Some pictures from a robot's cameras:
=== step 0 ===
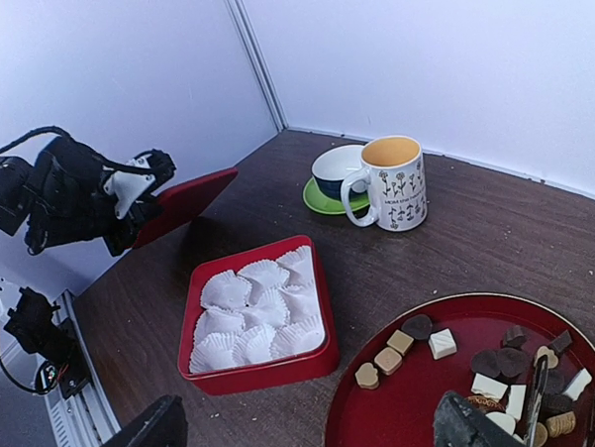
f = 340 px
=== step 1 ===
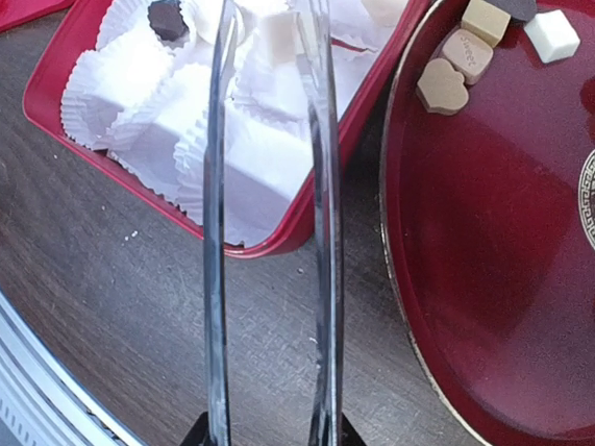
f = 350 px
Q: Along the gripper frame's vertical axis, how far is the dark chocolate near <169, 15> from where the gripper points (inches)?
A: up by 5.4 in
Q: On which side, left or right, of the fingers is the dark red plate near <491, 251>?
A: right
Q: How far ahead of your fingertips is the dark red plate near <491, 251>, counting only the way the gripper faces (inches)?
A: about 2.9 in
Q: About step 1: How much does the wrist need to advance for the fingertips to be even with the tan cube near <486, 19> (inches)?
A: about 4.2 in
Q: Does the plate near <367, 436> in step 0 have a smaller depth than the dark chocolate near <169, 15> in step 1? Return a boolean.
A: false
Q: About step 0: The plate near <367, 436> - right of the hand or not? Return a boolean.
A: true
